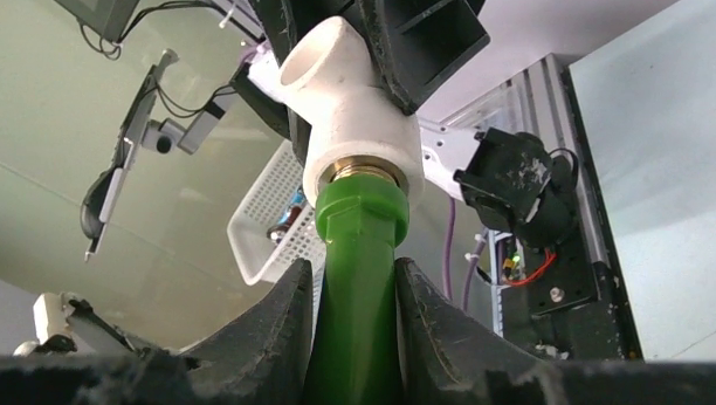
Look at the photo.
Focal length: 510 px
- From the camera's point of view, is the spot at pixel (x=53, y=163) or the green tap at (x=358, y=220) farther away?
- The spot at pixel (x=53, y=163)
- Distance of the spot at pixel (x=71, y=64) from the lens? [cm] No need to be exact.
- 112 cm
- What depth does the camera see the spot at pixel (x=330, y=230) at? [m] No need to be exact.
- 0.14 m
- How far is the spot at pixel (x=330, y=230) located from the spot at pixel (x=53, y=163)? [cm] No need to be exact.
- 148 cm
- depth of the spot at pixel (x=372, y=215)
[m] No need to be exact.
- 0.14 m
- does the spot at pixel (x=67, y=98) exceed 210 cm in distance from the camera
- No
